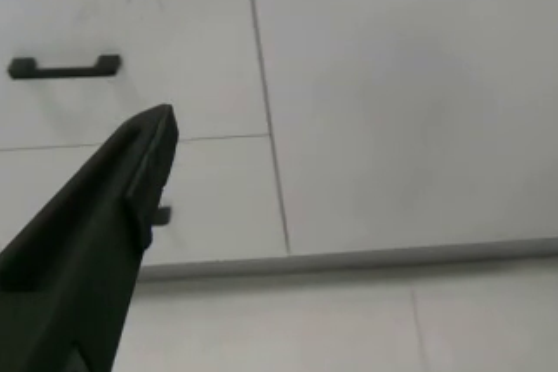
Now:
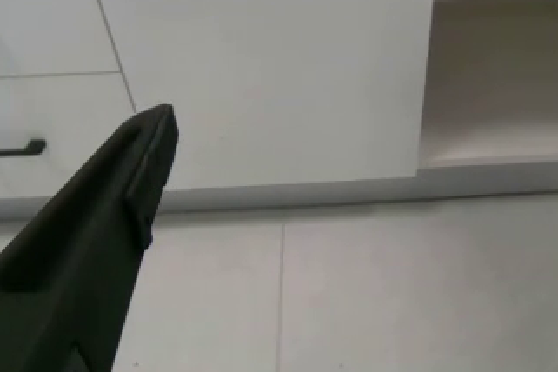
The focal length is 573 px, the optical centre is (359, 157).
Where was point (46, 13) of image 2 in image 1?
[198, 73]
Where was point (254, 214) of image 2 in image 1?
[380, 273]
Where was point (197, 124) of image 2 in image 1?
[345, 187]
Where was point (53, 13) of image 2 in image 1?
[206, 73]
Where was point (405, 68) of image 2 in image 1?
out of view
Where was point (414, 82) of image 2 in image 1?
out of view
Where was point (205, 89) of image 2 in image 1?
[363, 151]
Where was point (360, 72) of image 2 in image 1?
[538, 129]
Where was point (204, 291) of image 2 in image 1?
[341, 367]
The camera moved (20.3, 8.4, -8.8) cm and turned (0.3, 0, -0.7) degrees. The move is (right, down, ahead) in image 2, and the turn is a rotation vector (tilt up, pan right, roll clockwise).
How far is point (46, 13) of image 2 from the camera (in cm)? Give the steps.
In image 1: (198, 73)
Lens distortion: small
With the camera's turn undone = (198, 73) rotated by (-0.3, 0, 0.7) degrees = (199, 74)
Disparity in x = 199 - 46 = 153 px
Pixels from centre = 199 - 359 = -160 px
Depth = (focal length × move right - pixels from centre × move ahead) / disparity = (573 × 20.3 - (-160) × (-8.8)) / 153 = (11631.9 - 1408) / 153 = 10223.9 / 153 = 66.8 cm
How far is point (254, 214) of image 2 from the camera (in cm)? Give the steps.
In image 1: (380, 273)
Lens distortion: small
With the camera's turn undone = (380, 273) rotated by (-0.3, 0, 0.7) degrees = (379, 276)
Disparity in x = 379 - 254 = 125 px
Pixels from centre = 379 - 359 = 20 px
Depth = (focal length × move right - pixels from centre × move ahead) / disparity = (573 × 20.3 - 20 × (-8.8)) / 125 = (11631.9 - (-176)) / 125 = 11807.9 / 125 = 94.5 cm
